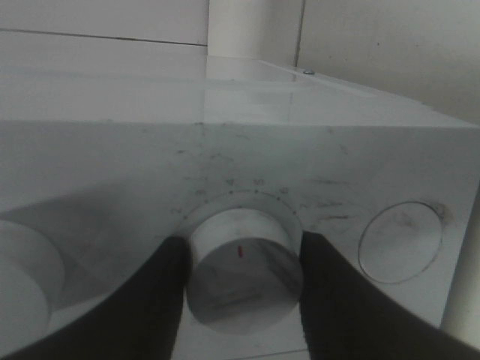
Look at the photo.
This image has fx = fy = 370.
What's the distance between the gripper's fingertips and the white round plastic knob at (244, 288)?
roughly 11 millimetres

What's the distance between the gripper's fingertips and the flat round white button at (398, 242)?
roughly 63 millimetres

